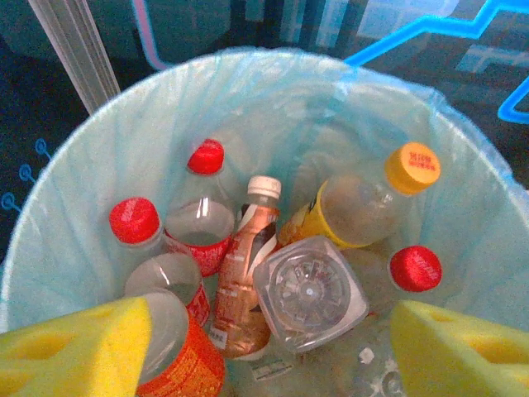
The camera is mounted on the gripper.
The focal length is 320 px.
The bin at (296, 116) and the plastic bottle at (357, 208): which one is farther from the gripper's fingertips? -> the bin
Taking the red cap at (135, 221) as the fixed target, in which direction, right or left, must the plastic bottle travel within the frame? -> left
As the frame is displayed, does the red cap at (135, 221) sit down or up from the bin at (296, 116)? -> down
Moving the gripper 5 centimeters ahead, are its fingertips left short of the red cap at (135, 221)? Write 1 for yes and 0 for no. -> 1
